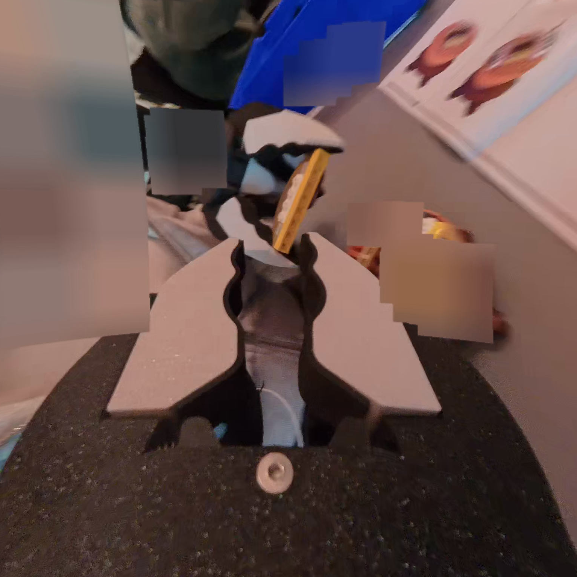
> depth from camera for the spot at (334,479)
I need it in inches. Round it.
2 inches
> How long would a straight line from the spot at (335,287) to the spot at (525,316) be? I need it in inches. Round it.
5 inches
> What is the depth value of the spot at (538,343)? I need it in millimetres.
165 millimetres
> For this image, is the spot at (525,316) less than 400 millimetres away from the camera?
yes
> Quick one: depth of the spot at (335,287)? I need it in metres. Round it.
0.10 metres
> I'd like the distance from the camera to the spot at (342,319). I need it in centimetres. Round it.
9 centimetres
